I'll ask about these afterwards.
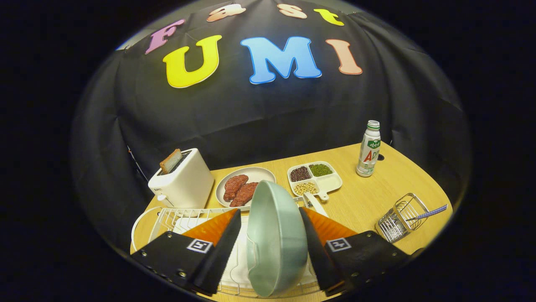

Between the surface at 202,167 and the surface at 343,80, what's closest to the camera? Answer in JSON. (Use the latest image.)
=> {"value": "surface at 202,167"}
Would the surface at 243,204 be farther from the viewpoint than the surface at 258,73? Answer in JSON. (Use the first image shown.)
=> {"value": false}
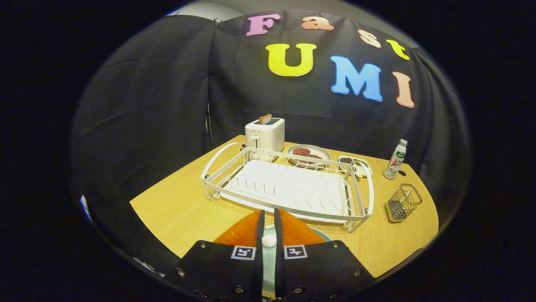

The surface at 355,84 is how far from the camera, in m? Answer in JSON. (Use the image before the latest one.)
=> {"value_m": 0.570}
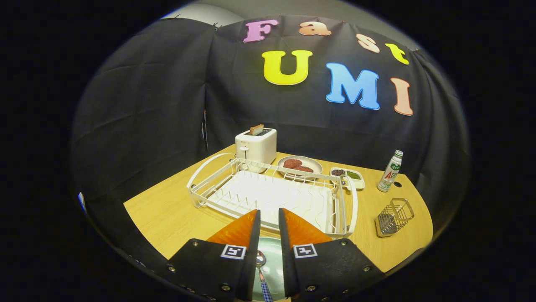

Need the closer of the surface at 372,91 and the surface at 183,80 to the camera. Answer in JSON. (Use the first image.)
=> {"value": "surface at 183,80"}
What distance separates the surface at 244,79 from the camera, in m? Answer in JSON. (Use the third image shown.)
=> {"value_m": 0.768}
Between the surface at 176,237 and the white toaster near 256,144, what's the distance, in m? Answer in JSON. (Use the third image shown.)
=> {"value_m": 0.441}
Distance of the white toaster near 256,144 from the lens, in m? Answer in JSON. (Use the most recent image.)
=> {"value_m": 0.503}
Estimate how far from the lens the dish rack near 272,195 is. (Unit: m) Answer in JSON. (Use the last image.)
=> {"value_m": 0.438}
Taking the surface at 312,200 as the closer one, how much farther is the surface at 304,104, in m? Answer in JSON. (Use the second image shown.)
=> {"value_m": 0.396}
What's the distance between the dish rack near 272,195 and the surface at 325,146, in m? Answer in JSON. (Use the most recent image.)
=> {"value_m": 0.547}
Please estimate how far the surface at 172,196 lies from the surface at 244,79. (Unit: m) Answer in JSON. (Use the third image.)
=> {"value_m": 0.866}
